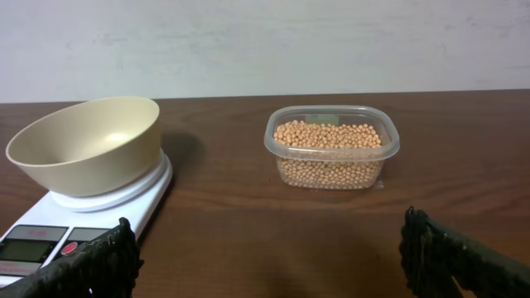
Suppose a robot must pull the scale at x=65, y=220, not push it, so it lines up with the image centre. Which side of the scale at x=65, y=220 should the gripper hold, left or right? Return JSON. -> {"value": "right"}
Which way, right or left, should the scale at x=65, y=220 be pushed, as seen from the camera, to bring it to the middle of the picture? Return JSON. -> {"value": "right"}
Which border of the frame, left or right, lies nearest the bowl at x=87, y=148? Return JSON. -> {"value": "left"}
